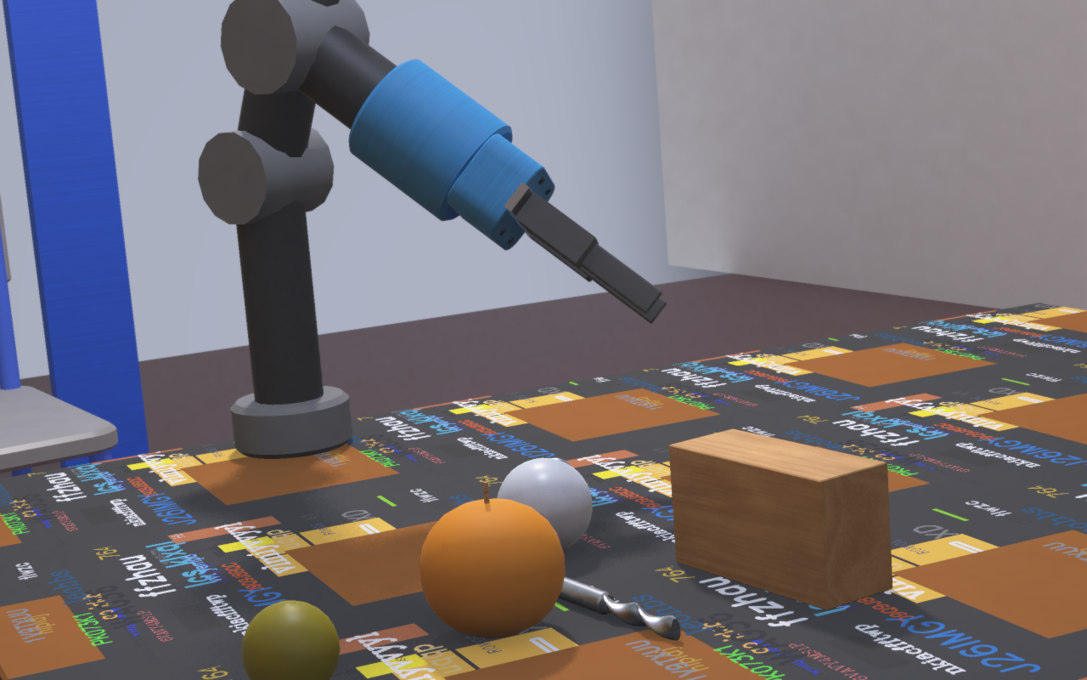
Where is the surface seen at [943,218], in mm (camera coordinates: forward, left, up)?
(5343, -1163, 352)

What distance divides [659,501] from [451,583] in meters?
0.263

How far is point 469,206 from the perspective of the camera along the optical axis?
3.545 feet

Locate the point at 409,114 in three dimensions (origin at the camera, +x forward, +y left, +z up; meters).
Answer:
(1.093, 0.080, 0.134)

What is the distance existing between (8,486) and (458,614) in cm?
50.9

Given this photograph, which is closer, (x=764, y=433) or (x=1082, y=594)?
(x=1082, y=594)

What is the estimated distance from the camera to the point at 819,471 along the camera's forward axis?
0.872 m

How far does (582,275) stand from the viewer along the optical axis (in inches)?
44.54

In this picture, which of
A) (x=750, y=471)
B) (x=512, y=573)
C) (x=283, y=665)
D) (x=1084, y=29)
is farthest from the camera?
(x=1084, y=29)

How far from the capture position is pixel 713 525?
0.926 m

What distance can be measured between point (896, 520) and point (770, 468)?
5.90 inches

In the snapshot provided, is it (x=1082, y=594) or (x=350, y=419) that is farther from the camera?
(x=350, y=419)

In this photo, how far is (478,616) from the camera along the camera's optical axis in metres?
0.839

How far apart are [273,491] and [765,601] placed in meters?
0.398

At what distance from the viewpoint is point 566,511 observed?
3.167 feet

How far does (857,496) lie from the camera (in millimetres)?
870

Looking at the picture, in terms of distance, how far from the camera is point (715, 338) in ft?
16.685
